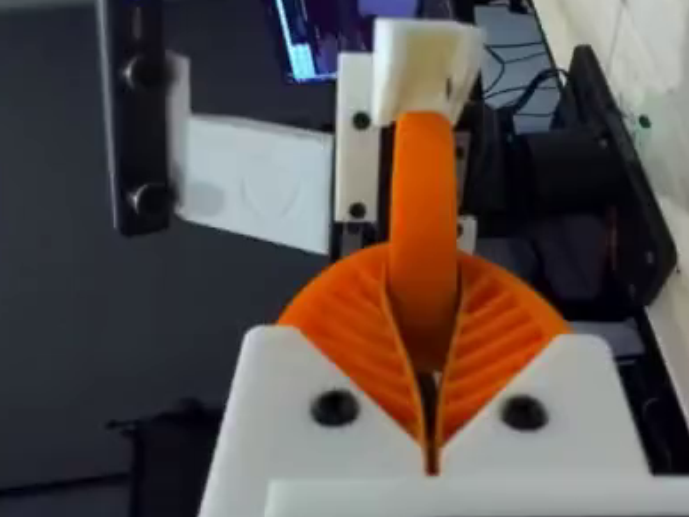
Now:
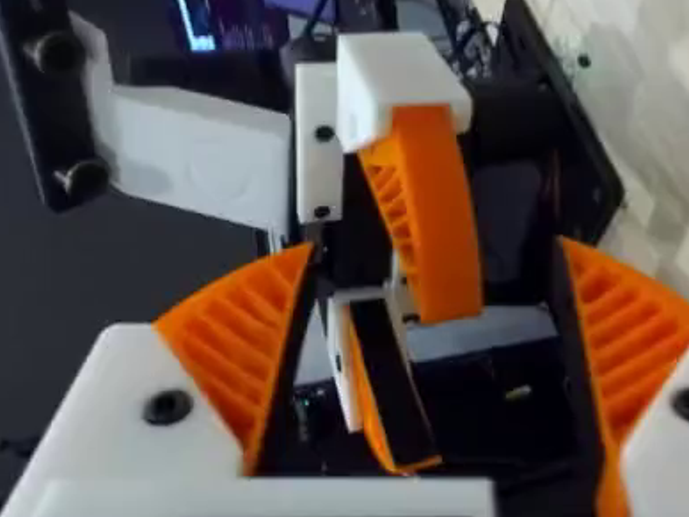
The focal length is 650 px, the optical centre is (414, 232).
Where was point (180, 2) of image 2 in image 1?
[279, 10]
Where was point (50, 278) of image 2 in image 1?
[155, 268]
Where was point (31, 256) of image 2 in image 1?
[138, 247]
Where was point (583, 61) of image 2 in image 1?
[643, 121]
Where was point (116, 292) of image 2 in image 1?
[212, 284]
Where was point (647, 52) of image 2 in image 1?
out of view
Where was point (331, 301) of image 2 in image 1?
hidden
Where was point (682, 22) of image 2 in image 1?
out of view
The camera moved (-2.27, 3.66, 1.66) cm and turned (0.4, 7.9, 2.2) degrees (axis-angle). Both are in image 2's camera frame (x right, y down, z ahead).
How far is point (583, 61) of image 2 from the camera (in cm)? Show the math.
Match in image 1: (643, 121)
Lens distortion: small
Without the rotation = (643, 121) rotated by (-0.4, -7.9, -2.2) degrees = (542, 123)
Parallax in y = 123 − 61 = 62 px
Pixels from centre = 123 − 232 = -109 px
Depth = (focal length × move down − pixels from centre × move ahead) ÷ parallax = (650 × 3.66 − (-109) × 1.66) ÷ 62 = (2379 − (-180.94)) ÷ 62 = 2559.94 ÷ 62 = 41.3 cm
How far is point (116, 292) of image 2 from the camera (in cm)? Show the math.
Match in image 1: (212, 284)
Lens distortion: small
Without the rotation = (212, 284) rotated by (-0.4, -7.9, -2.2) degrees = (111, 301)
Parallax in y = 301 − 292 = 9 px, too small to triangulate
Estimated depth ≈ 237.1 cm
